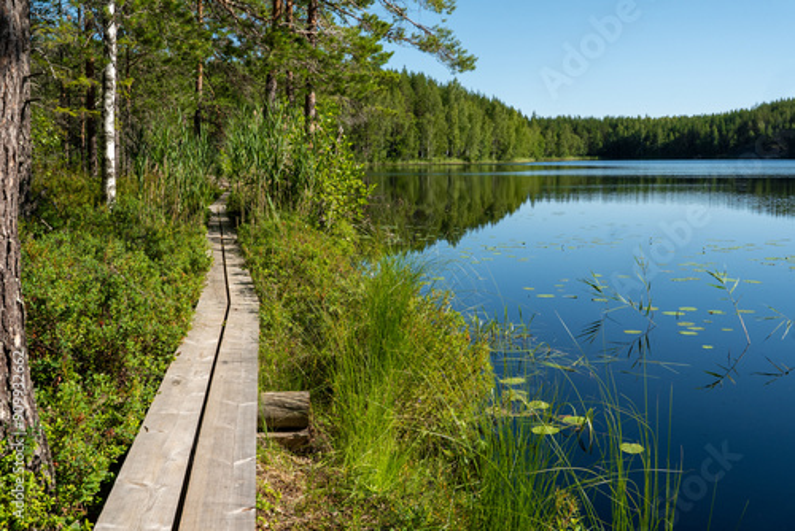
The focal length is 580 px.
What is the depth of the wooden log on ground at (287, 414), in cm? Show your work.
Endpoints: (258, 411), (310, 411)
Physical span ≈ 32.9 cm
Apparent span = 310 - 258 = 52 px
Distance = focal length · physical span / apparent span = 580 · 32.9 / 52 = 367.0 cm
